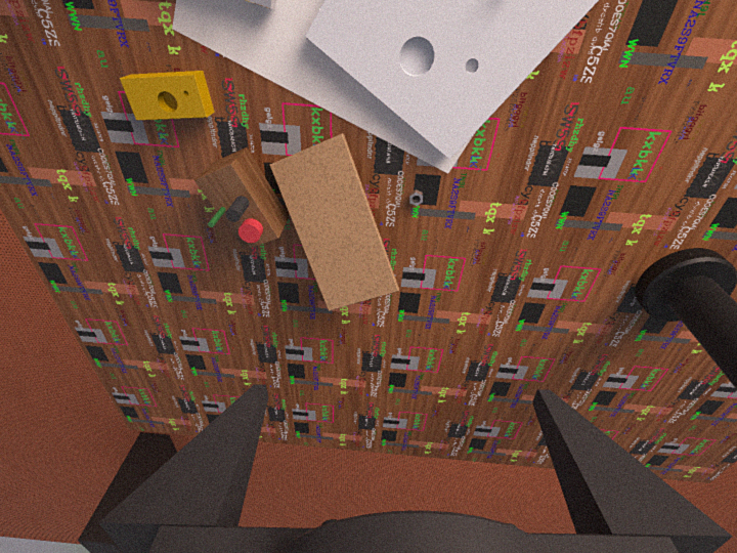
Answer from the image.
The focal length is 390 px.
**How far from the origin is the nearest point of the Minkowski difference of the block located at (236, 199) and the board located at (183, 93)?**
About 3.9 cm

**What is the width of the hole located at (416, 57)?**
About 2.8 cm

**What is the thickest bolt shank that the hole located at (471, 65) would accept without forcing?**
About 1.1 cm

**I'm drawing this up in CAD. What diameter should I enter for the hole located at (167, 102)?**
About 1.7 cm

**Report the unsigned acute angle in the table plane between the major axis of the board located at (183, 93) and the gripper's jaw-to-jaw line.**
About 4°

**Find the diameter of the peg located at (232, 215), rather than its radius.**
About 1.3 cm

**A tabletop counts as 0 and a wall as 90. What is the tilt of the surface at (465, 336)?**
About 0°

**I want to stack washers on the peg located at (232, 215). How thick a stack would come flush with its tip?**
About 2.7 cm

